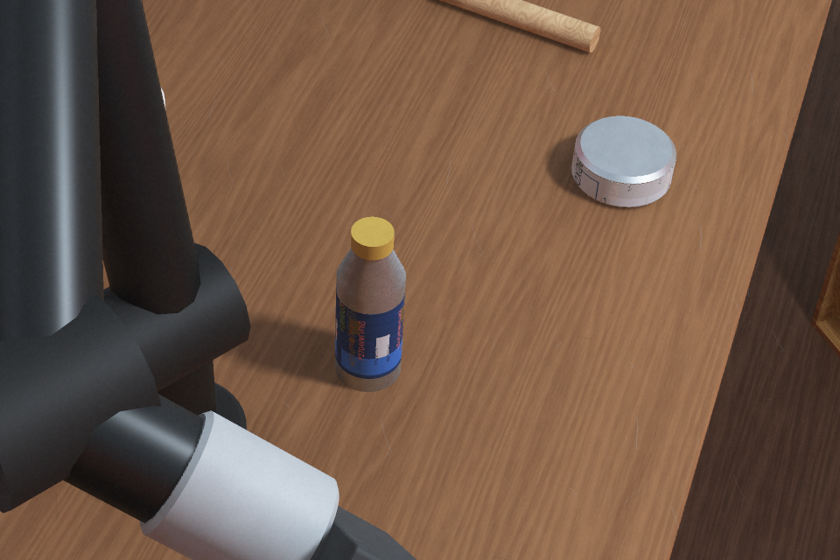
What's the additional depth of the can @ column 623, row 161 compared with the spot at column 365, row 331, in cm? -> 19
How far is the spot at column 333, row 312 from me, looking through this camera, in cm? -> 129
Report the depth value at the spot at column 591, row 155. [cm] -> 138
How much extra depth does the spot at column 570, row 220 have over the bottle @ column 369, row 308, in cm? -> 20
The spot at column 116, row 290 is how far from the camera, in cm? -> 104
